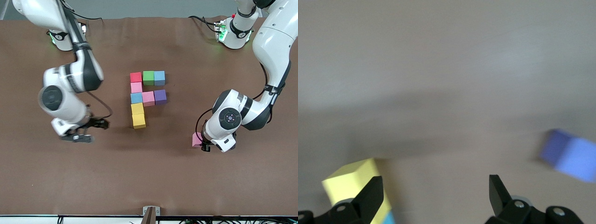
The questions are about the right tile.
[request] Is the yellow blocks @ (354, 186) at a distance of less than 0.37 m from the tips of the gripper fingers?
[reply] Yes
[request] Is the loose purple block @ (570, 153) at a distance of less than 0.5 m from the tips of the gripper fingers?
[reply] Yes
